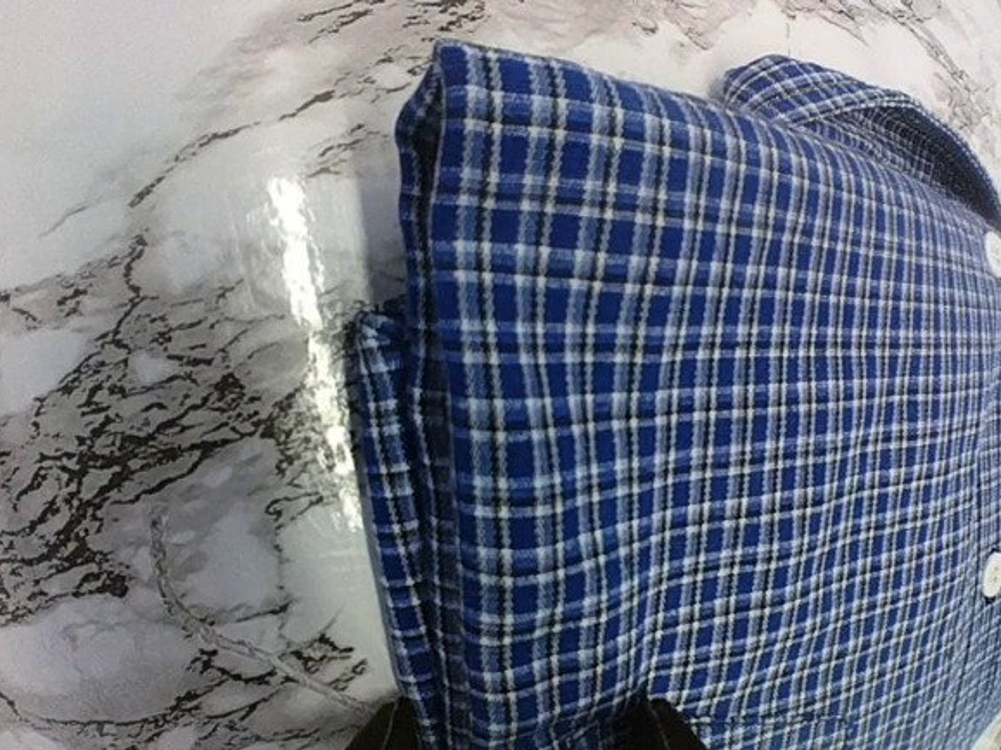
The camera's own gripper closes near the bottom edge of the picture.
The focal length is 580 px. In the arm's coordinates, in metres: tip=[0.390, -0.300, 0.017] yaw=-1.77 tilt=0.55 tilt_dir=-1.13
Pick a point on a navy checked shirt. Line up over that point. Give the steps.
Navy checked shirt: pixel (707, 379)
Where the gripper would land: (523, 729)
Gap right in the picture: about 0.027 m
Gap up in the picture: about 0.060 m
Picture right, in the arm's axes = (cos(yaw), sin(yaw)) = (cos(-1.77), sin(-1.77)) = (-0.198, -0.980)
Picture up, in the arm's axes = (-sin(yaw), cos(yaw)) = (0.980, -0.198)
Move = gap right * picture right + gap up * picture up = 0.027 * (-0.198, -0.980) + 0.060 * (0.980, -0.198) = (0.053, -0.038) m
New position = tip + move = (0.390, -0.300) + (0.053, -0.038) = (0.443, -0.338) m
Length of the move = sqrt(0.053^2 + (-0.038)^2) = 0.065 m
Already lined up (within 0.02 m)? 0.065 >= 0.02, so no
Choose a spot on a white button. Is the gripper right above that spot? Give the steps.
White button: pixel (996, 249)
Where the gripper would land: (523, 729)
Gap right in the picture: about 0.132 m
Gap up in the picture: about 0.095 m
Picture right, in the arm's axes = (cos(yaw), sin(yaw)) = (cos(-1.77), sin(-1.77)) = (-0.198, -0.980)
Picture up, in the arm's axes = (-sin(yaw), cos(yaw)) = (0.980, -0.198)
Move = gap right * picture right + gap up * picture up = 0.132 * (-0.198, -0.980) + 0.095 * (0.980, -0.198) = (0.067, -0.148) m
New position = tip + move = (0.390, -0.300) + (0.067, -0.148) = (0.457, -0.448) m
Length of the move = sqrt(0.067^2 + (-0.148)^2) = 0.162 m
Lined up (within 0.02 m)? 0.162 >= 0.02, so no
